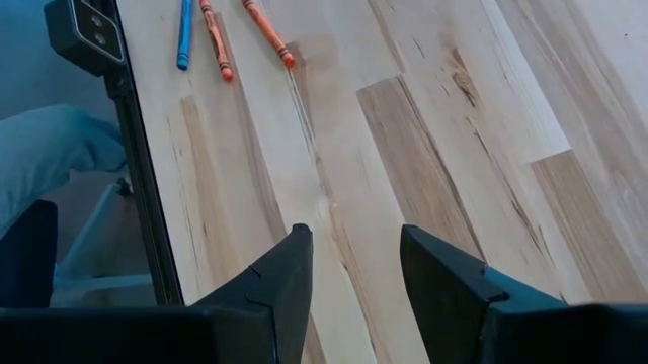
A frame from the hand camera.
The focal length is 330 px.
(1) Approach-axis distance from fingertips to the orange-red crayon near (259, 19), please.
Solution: 8.7 inches forward.
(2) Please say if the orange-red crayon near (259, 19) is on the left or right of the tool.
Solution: Going by the photo, left.
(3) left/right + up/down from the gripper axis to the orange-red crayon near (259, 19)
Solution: Move 2.9 inches left and 3.5 inches up.
